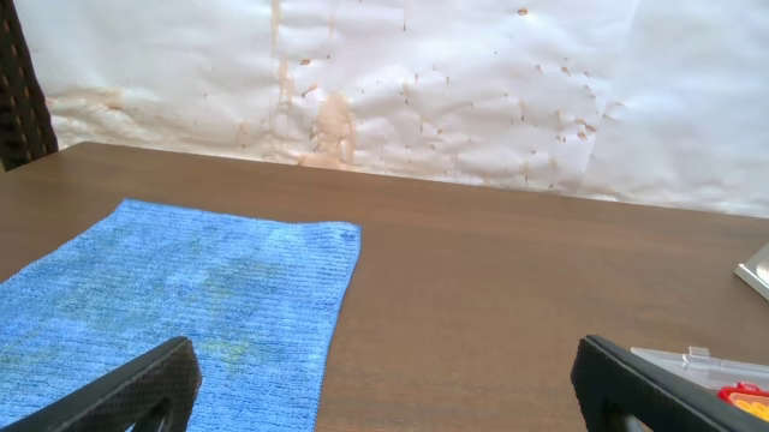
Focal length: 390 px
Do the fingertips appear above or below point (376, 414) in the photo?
The fingertips appear above point (376, 414) in the photo.
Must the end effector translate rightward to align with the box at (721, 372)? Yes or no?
yes
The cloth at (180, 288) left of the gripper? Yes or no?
yes
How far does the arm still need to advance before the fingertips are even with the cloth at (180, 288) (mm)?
I'd say 206 mm.
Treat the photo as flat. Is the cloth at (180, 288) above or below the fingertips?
The cloth at (180, 288) appears above the fingertips in the photo.
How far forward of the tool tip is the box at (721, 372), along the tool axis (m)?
The box at (721, 372): 0.175 m.
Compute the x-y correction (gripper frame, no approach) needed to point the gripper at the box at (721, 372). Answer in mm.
The in-plane displacement from the gripper axis to the box at (721, 372) amounts to 274 mm right and 183 mm down.
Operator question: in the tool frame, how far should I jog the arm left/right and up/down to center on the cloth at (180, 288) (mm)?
The gripper should go 193 mm left and 143 mm down.
